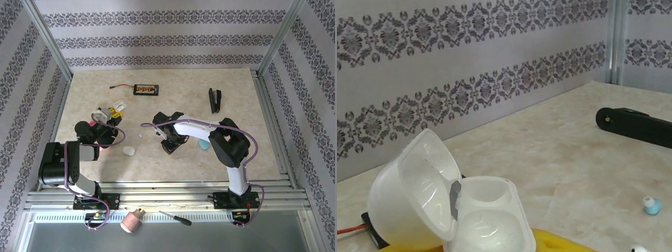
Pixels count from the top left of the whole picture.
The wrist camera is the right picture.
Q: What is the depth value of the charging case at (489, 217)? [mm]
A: 82 mm.
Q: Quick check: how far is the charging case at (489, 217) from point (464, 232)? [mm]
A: 9 mm.
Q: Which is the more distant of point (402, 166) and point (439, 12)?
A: Point (439, 12).
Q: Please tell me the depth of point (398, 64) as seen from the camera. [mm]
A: 506 mm.
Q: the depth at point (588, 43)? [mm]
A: 849 mm.
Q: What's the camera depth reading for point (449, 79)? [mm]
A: 580 mm.
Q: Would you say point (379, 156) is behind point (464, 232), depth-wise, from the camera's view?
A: Yes.
